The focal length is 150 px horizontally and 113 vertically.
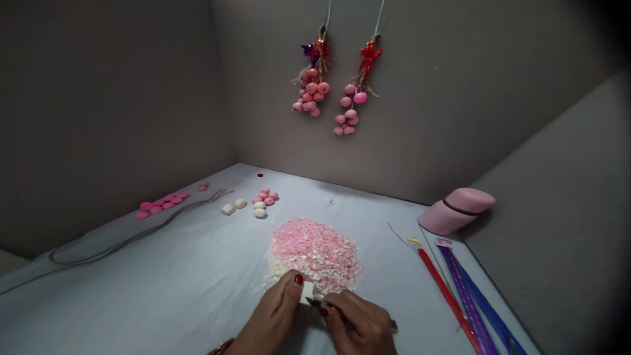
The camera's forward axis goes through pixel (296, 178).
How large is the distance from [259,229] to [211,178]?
12.84 inches

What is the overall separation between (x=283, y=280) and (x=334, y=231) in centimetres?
19.7

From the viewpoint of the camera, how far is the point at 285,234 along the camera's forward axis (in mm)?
342

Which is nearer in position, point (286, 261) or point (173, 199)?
point (286, 261)

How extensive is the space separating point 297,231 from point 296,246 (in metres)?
0.04

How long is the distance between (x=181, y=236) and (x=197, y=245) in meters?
0.05

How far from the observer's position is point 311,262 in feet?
0.92

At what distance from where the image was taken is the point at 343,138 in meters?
0.48

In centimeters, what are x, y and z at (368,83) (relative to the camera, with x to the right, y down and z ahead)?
(16.0, -27.9, 34.1)

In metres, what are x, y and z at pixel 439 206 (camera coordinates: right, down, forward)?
(0.364, 0.099, 0.390)

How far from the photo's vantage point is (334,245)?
320mm

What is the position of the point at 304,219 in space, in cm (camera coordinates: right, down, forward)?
(2.0, 14.4, 40.3)

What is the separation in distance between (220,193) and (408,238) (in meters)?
0.54

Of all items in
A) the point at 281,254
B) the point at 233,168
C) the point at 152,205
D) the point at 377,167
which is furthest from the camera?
the point at 233,168

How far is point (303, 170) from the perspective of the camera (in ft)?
1.99

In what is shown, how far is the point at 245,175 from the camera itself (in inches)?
23.16

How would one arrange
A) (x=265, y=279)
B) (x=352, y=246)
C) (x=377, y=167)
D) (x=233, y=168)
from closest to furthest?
(x=265, y=279)
(x=352, y=246)
(x=377, y=167)
(x=233, y=168)

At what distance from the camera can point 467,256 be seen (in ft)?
1.17

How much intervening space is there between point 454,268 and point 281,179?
0.53m

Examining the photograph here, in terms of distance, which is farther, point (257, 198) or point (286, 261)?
point (257, 198)

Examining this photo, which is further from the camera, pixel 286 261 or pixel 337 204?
pixel 337 204

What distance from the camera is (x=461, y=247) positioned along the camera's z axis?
372mm

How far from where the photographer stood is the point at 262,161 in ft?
2.22
